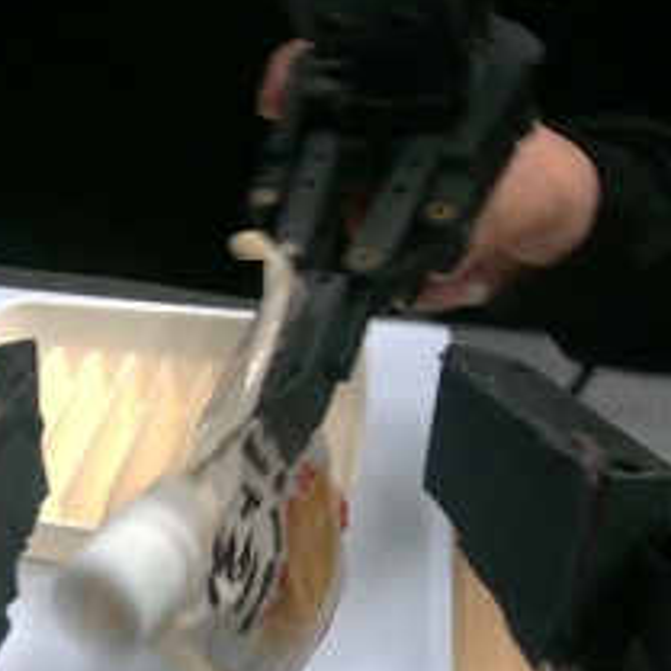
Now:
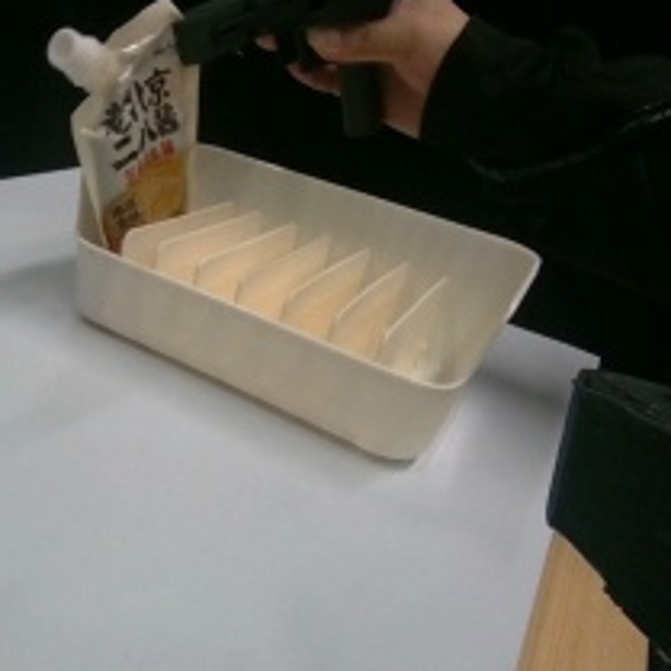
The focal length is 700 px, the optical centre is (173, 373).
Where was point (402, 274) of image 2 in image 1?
hidden
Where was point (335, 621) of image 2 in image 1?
out of view
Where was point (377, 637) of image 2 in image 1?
out of view
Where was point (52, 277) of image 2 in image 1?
out of view
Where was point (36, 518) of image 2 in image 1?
out of view
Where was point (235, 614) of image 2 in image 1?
out of view
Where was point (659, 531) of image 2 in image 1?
on the gripper
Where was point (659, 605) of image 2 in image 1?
on the gripper
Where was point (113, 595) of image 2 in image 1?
out of view
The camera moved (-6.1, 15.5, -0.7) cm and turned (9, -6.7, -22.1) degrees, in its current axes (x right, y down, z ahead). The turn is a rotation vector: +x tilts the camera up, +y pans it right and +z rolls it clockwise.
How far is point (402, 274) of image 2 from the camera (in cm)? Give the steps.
Match in image 1: hidden, so can't triangulate
Estimated depth ≈ 40.9 cm
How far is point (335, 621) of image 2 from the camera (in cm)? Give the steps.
Match in image 1: out of view, so can't triangulate
Estimated depth ≈ 24.7 cm
